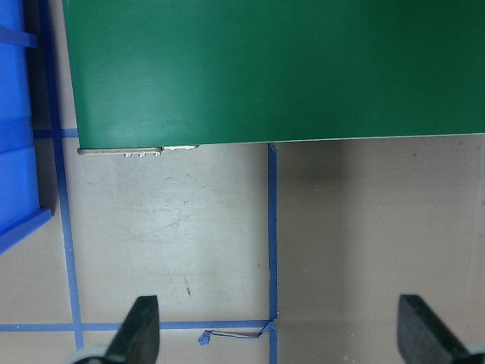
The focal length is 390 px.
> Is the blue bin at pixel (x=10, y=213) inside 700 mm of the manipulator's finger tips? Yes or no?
Yes.
